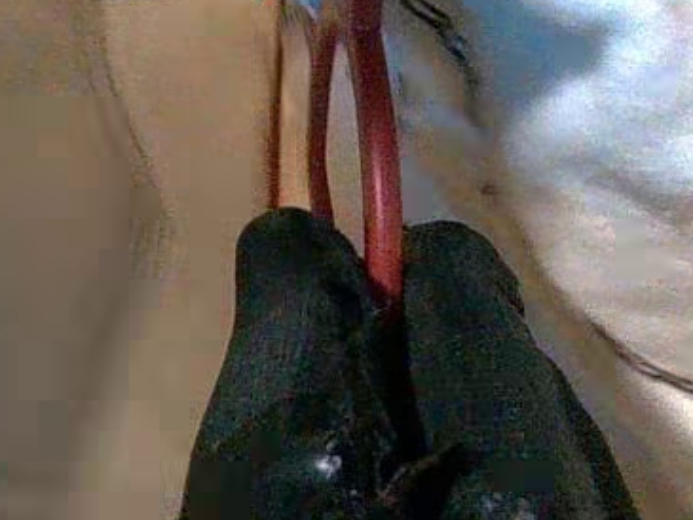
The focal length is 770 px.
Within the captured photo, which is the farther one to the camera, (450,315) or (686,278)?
(686,278)

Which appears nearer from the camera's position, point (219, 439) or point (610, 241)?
point (219, 439)

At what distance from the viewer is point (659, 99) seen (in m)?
0.090

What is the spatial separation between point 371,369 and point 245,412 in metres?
0.012

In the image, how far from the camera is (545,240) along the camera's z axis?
0.394 feet

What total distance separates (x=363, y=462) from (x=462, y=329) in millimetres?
21

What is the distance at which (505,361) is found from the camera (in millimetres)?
73

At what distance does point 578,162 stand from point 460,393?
0.040 metres

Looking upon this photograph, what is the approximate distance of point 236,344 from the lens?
73mm

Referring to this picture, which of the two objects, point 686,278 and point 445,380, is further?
point 686,278

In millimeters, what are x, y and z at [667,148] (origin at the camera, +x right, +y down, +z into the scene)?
(38, -13, 93)

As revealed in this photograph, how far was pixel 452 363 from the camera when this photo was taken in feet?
0.247

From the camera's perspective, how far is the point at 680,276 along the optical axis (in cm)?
12.2

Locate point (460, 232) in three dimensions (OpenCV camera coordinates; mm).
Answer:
(13, -3, 90)

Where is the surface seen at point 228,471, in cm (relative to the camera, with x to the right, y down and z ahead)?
(-0.9, 1.7, 6.2)

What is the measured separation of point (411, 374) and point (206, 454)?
21 mm

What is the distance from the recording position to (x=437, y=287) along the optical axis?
0.082 metres

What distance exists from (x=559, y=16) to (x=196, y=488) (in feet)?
0.203

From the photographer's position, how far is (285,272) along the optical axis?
0.078m

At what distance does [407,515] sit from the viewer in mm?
64
